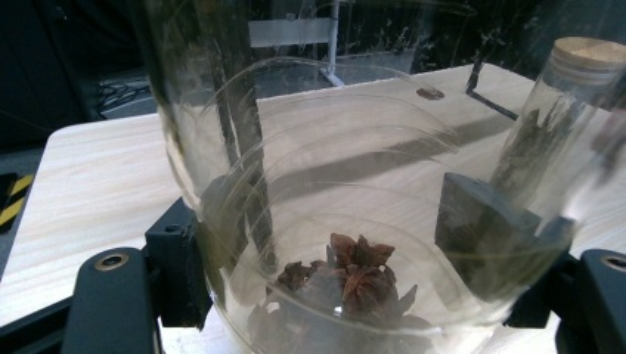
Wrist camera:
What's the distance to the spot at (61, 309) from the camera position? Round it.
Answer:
About 0.06 metres.
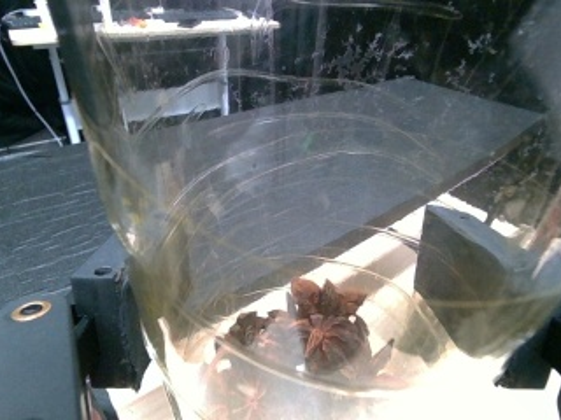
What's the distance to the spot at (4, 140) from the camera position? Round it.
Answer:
About 1.79 metres.
